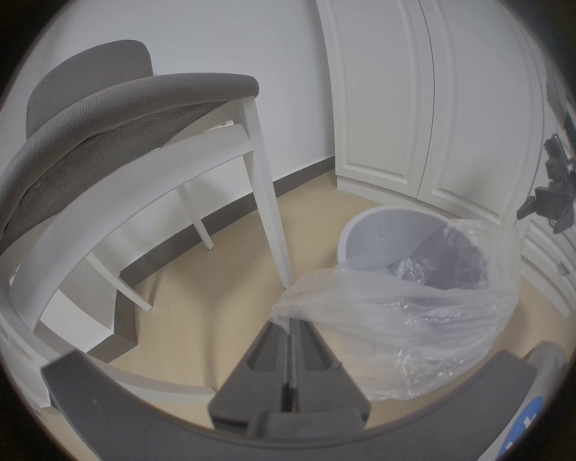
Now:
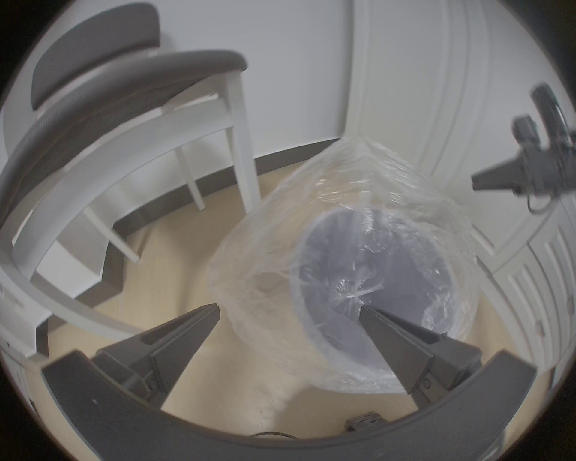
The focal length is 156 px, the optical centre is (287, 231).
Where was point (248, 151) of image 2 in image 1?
[267, 175]
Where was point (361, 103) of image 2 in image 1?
[346, 120]
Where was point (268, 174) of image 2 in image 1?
hidden
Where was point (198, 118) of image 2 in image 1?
[221, 143]
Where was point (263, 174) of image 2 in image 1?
hidden
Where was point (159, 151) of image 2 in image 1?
[185, 176]
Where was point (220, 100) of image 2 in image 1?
[239, 125]
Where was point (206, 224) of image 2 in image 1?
[219, 262]
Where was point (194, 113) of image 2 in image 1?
[218, 137]
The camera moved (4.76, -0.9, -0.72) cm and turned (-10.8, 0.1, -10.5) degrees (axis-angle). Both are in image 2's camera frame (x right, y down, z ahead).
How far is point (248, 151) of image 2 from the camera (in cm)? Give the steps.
Match in image 1: (267, 175)
Lens distortion: too large to triangulate
Depth by eye ≈ 20.7 cm
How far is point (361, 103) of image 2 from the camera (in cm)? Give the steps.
Match in image 1: (346, 120)
Lens distortion: too large to triangulate
Depth by eye ≈ 45.8 cm
